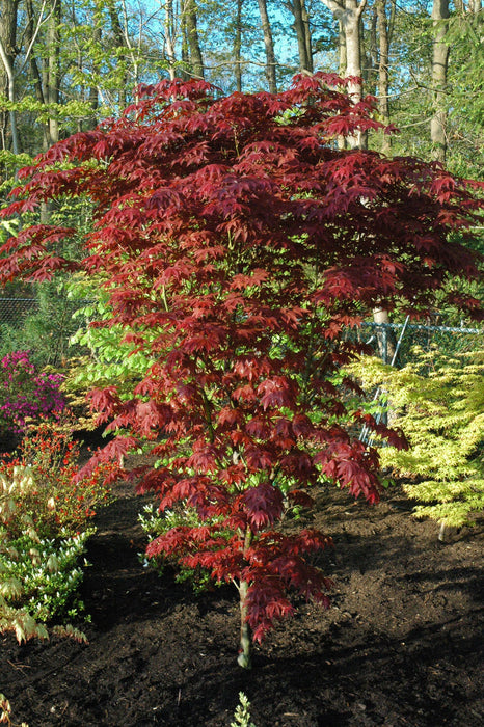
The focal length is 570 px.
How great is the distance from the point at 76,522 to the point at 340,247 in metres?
2.92

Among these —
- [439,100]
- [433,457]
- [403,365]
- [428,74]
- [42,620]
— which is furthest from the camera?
[428,74]

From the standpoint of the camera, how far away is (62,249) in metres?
11.0

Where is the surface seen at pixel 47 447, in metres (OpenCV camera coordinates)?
(-1.68, 0.72, 4.89)

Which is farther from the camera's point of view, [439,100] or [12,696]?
[439,100]

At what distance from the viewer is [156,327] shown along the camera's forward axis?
3.25m

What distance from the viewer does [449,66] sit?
33.2ft

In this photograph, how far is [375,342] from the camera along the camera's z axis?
271 inches

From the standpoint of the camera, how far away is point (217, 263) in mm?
3064

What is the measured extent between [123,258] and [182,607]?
2.24 metres

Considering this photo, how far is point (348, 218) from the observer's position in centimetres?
303

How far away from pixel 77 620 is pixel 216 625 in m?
0.83

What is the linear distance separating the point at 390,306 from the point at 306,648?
1.95 m

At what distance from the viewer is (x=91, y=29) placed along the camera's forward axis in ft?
34.4

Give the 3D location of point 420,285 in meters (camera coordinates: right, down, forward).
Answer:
(0.96, -0.42, 3.08)

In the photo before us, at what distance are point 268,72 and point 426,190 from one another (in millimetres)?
14752

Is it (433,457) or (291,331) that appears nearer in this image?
(291,331)

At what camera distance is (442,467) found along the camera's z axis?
4.41 m

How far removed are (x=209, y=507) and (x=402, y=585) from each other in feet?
5.84

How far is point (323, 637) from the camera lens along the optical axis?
3.28 m

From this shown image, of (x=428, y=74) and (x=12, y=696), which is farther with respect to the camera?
(x=428, y=74)

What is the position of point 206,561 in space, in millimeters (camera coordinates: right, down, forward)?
(-190, 1050, 3014)

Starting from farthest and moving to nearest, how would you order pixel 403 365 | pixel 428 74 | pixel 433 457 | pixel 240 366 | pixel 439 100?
1. pixel 428 74
2. pixel 439 100
3. pixel 403 365
4. pixel 433 457
5. pixel 240 366
